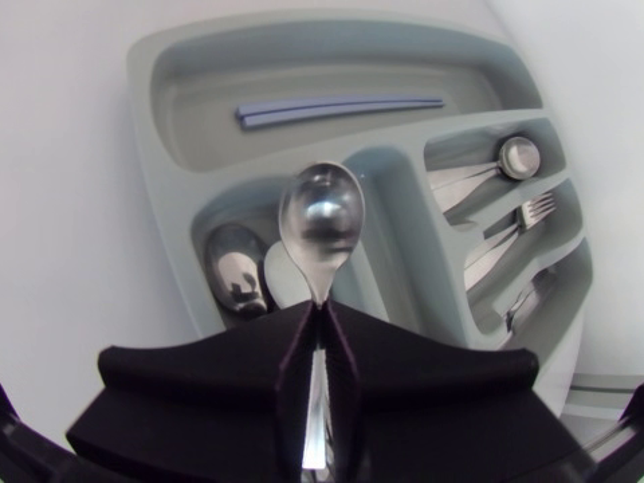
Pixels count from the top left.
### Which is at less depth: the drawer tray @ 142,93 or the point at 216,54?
The drawer tray @ 142,93

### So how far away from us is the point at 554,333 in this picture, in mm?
Roughly 204 mm

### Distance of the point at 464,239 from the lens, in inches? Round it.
Roughly 6 in

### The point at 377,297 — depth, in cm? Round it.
Roughly 13 cm

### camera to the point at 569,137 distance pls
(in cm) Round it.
Roughly 39 cm

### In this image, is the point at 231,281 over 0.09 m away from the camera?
Yes

